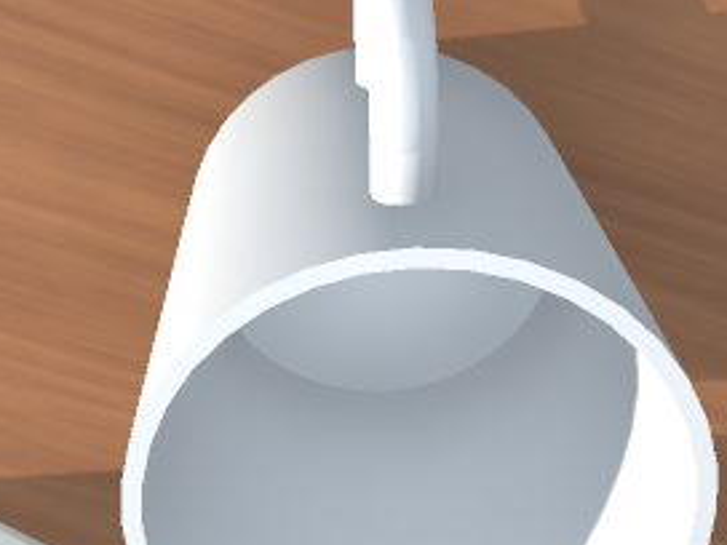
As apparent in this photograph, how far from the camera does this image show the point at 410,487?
0.245 metres

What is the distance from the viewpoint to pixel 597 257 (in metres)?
0.173

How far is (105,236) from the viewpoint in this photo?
263mm

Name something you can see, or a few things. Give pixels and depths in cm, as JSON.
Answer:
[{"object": "mug", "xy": [412, 394], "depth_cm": 27.7}]

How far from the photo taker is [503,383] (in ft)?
0.862

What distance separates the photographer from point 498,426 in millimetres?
252

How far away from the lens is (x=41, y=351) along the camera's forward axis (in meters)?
0.275
